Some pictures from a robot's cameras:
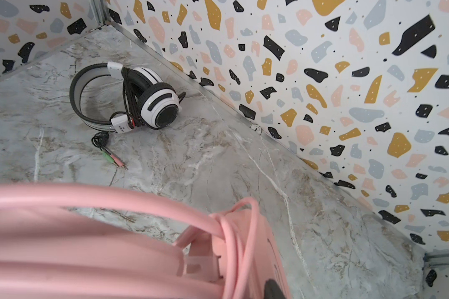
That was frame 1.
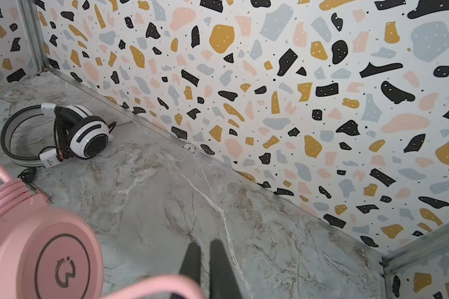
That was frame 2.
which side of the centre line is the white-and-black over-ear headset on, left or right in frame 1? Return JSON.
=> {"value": "left"}
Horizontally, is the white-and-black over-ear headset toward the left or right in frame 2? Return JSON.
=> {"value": "left"}
